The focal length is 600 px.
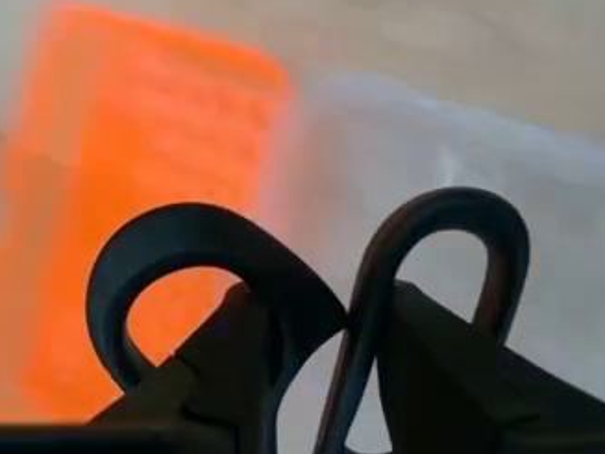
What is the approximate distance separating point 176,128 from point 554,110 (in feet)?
0.489

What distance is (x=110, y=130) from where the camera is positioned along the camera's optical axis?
271 millimetres

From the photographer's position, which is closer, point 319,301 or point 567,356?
point 319,301

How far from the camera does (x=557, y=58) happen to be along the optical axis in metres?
0.202

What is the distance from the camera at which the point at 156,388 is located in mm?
66

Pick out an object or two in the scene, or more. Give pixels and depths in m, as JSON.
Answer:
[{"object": "handles", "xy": [356, 364], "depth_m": 0.104}]

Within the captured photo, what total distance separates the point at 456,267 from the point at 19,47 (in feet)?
0.793

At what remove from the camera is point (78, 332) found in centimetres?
28.5

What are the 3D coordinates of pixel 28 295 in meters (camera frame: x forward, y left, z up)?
(0.299, 0.141, -0.035)

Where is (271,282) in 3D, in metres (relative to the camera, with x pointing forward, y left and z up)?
(0.102, 0.006, -0.009)

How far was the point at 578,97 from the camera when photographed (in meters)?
0.201

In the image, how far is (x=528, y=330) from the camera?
210mm

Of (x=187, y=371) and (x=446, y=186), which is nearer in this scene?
(x=187, y=371)

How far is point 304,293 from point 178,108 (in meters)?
0.173

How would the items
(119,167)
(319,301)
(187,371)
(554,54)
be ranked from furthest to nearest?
(119,167) → (554,54) → (319,301) → (187,371)

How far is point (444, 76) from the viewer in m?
0.216

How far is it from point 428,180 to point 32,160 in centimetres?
19.6

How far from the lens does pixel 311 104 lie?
0.768 feet
